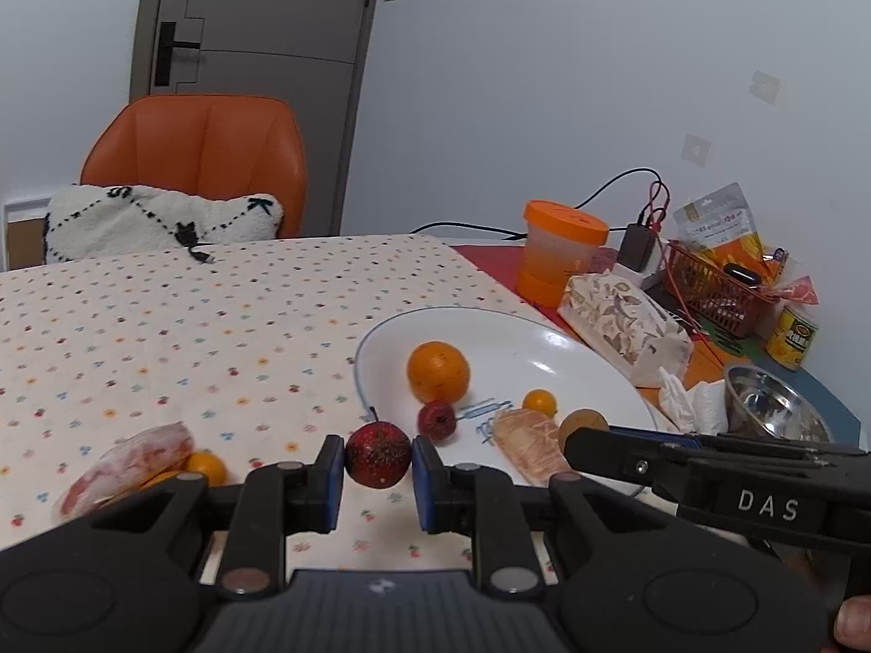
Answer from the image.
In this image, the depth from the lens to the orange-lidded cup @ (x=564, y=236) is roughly 18.0 inches.
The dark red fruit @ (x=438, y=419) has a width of 0.9 inches.
